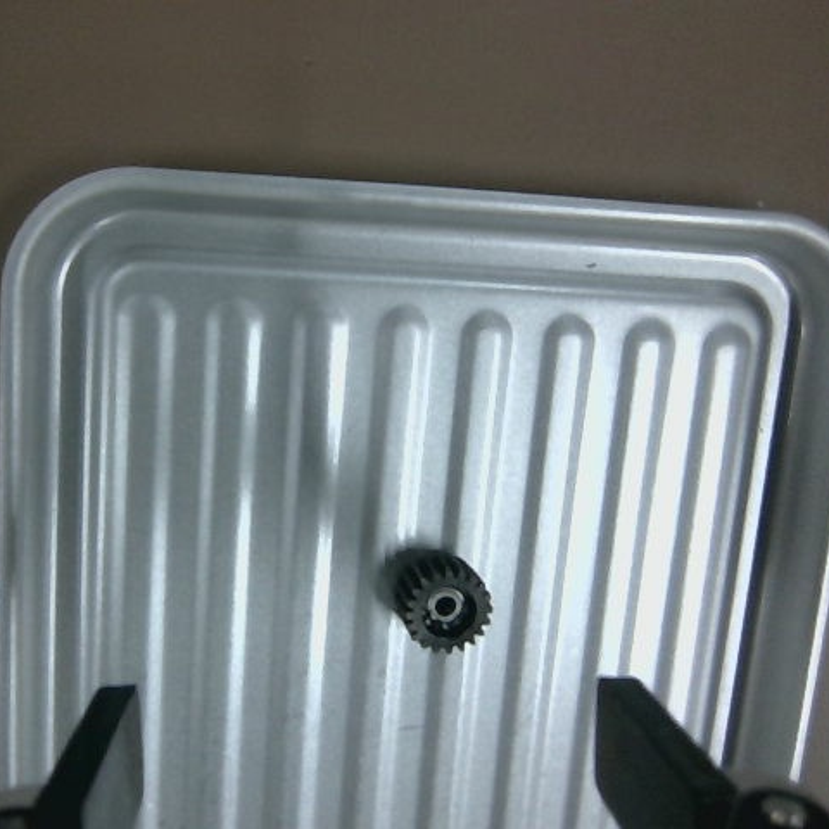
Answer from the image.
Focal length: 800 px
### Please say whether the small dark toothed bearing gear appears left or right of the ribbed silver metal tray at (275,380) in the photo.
right

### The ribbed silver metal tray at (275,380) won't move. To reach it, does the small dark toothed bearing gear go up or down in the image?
up

